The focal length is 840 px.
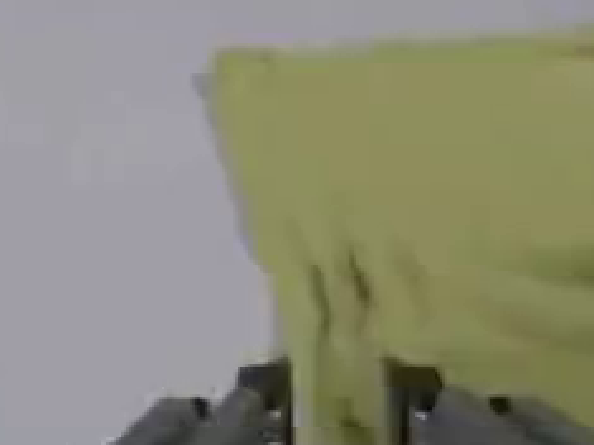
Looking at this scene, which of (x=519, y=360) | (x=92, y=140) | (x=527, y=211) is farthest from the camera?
(x=92, y=140)

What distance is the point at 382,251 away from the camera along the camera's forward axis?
336 mm

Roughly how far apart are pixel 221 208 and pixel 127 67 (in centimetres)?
15.1

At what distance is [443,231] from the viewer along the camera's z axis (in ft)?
1.143

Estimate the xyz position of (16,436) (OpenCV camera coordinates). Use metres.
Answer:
(-0.091, 0.069, 0.273)

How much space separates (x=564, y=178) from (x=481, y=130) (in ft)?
0.170

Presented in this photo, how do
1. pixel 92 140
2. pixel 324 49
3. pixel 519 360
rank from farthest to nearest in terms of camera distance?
pixel 324 49
pixel 92 140
pixel 519 360

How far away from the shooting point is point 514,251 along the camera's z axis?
33.6 cm

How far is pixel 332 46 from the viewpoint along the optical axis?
0.487m

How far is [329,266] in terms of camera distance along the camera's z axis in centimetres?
32.9

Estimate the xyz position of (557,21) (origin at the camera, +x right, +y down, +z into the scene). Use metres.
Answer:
(0.162, -0.126, 0.515)

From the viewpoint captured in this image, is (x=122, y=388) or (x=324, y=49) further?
(x=324, y=49)

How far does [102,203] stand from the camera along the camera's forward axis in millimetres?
374

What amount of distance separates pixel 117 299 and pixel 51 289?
0.090 ft

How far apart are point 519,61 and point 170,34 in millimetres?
209

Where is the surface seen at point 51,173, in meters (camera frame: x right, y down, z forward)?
(-0.116, -0.024, 0.393)

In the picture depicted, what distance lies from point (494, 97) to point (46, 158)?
230 mm

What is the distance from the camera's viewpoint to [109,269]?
338mm

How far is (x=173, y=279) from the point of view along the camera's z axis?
0.334 metres

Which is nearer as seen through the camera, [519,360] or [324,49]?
[519,360]

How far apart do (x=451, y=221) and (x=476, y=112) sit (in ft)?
0.308

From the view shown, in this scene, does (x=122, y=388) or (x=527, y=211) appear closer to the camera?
(x=122, y=388)

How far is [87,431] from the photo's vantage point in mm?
275
